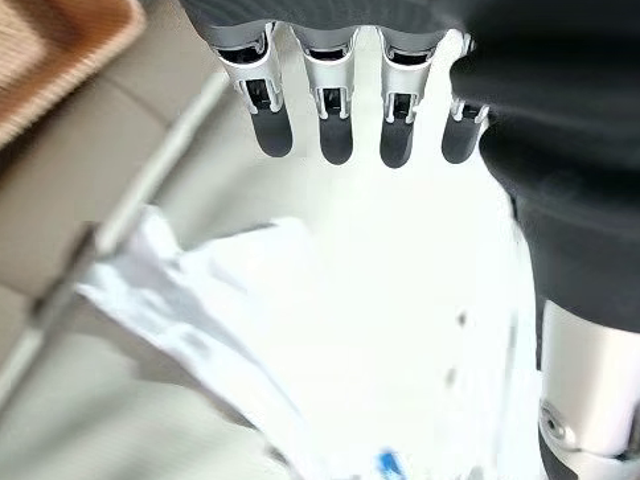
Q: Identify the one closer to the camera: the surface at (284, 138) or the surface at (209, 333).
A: The surface at (284, 138)
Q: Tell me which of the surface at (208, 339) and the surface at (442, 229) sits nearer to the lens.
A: The surface at (208, 339)
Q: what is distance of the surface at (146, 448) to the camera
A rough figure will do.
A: 32 cm
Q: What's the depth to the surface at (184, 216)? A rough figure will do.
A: 40 cm
